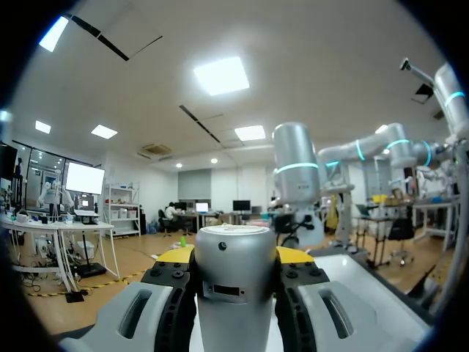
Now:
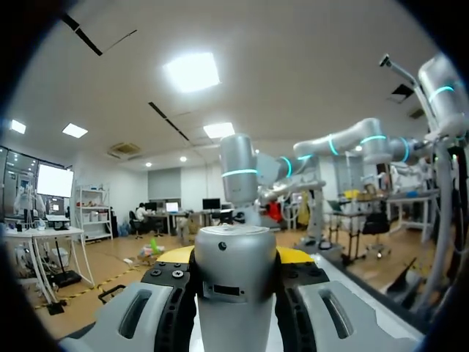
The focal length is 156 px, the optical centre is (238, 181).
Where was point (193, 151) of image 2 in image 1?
[224, 153]
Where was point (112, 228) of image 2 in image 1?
[140, 225]
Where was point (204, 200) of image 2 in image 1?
[234, 201]
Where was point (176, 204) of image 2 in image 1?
[206, 204]
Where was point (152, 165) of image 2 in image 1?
[183, 166]
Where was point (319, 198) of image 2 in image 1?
[347, 202]
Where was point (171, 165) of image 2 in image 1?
[202, 166]
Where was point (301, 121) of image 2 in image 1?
[330, 123]
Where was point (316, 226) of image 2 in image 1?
[344, 231]
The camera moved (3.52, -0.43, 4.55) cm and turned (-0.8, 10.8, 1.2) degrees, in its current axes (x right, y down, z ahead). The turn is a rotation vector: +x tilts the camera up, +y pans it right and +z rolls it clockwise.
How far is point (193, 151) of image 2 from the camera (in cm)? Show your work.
Same point in image 1: (224, 153)
Lens distortion: small
Corrected for the turn = (224, 153) rotated by (0.8, -10.8, -1.2) degrees = (193, 150)
Parallax in y = 150 - 151 = -1 px, too small to triangulate
Depth ≈ 423.0 cm
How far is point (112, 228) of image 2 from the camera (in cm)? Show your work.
Same point in image 1: (140, 225)
Lens distortion: too large to triangulate
Depth ≈ 353.5 cm
